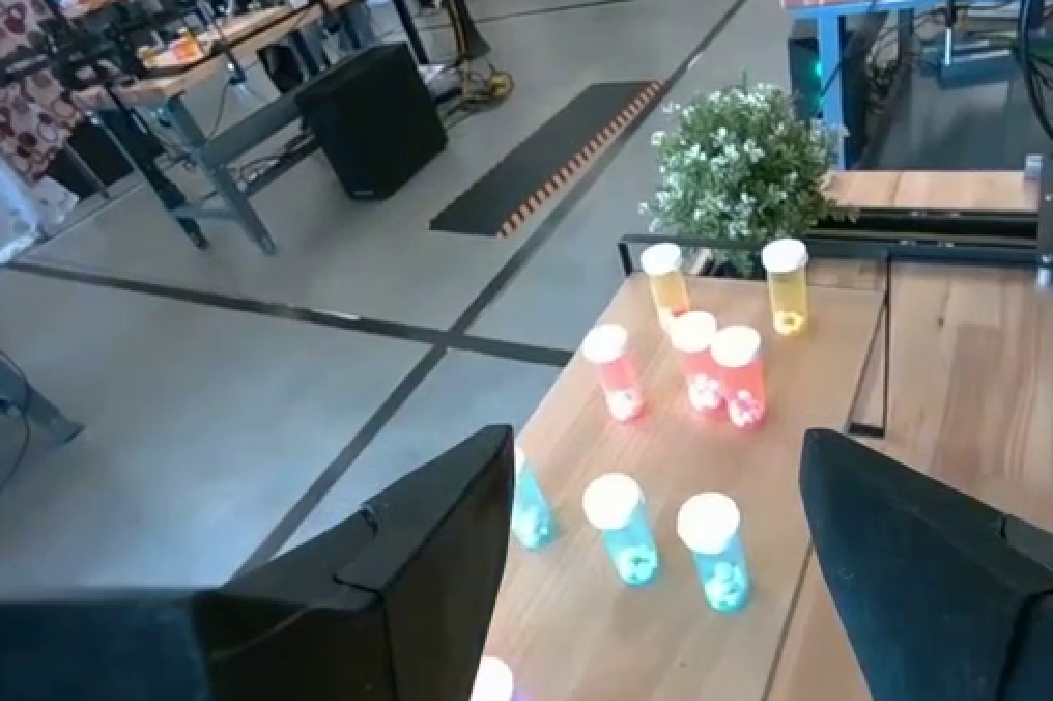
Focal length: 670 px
Which is at less depth: the white cap at (709, 513) or the pink bottle at (736, 347)? Answer in a sentence.
The closer one is the white cap.

What would you say the width of the white cap at (709, 513) is in cm? Answer in a sentence.
I'd say 2.6 centimetres.

